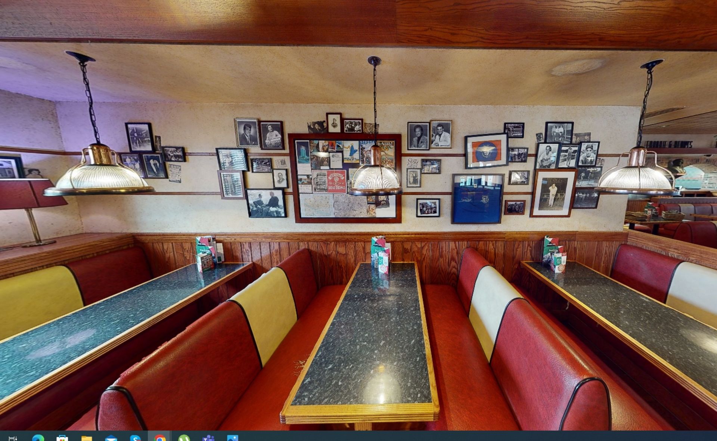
the wooden wall trim rail at pixel x=388, y=234 farther than the surface at x=381, y=33 by	1.36 m
the surface at x=37, y=105 farther than the surface at x=86, y=180 by	0.70 m
the surface at x=158, y=167 farther than the black hanging chain at pixel x=89, y=99 by	0.70 m
true distance the black hanging chain at pixel x=89, y=99 to the wooden wall trim rail at pixel x=388, y=234	2.55 m
